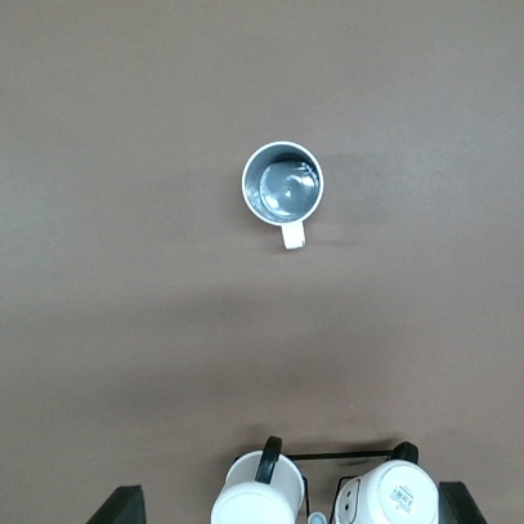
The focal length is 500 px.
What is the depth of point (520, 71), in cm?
56.1
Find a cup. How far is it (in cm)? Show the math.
Position in the image: (283, 183)
Endpoints: (259, 217), (317, 163)
Size in the image = sqrt((317 - 259)^2 + (217 - 163)^2) = 79 px
Physical size: about 8.9 cm
Distance = focal length * physical size / size in the image = 500 * 8.9 / 79 = 56.3 cm
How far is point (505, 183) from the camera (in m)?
0.585
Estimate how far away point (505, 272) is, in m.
0.604
